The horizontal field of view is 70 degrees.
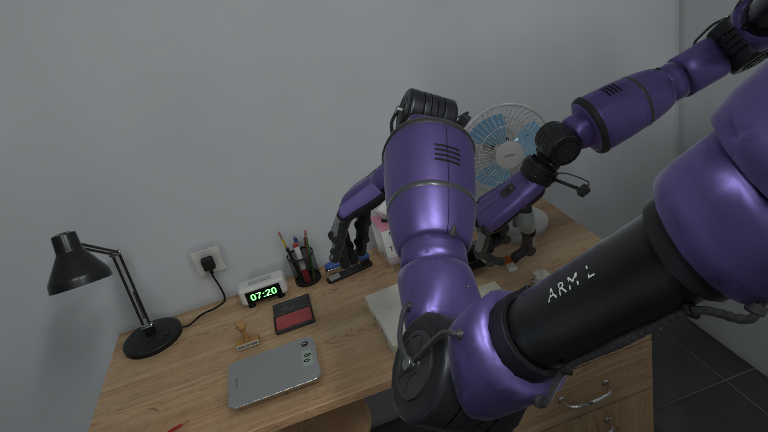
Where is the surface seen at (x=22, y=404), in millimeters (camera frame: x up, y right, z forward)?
(-577, -1107, 1678)

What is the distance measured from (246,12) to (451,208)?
97.6 centimetres

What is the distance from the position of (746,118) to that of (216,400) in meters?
1.256

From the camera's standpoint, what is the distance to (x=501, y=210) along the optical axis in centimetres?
131.4

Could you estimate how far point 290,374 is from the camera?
128.7 cm

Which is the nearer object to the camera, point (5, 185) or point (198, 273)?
point (5, 185)

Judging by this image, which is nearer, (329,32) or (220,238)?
(329,32)

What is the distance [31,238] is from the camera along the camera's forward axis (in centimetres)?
149.8

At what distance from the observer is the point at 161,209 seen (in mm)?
1555

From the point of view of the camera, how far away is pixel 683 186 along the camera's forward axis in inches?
13.41

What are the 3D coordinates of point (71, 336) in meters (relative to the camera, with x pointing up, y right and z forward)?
(-0.359, -0.931, 1.633)

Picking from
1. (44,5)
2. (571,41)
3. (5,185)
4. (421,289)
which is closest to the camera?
(421,289)

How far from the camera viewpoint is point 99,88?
4.590 feet

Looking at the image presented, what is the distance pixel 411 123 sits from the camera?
801mm

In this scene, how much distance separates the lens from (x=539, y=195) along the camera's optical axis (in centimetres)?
130.4

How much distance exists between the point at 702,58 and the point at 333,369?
3.595 feet

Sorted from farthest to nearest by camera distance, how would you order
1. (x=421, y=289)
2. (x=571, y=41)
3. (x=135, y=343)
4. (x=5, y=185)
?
(x=571, y=41), (x=135, y=343), (x=5, y=185), (x=421, y=289)

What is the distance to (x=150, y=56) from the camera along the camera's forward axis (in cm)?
140.0

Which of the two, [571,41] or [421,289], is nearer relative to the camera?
[421,289]

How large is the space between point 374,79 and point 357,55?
8.3 centimetres

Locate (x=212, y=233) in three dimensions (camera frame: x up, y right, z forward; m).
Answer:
(-0.052, -0.507, 1.620)

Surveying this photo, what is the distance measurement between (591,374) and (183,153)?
4.048ft

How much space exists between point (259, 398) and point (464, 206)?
76.9 cm
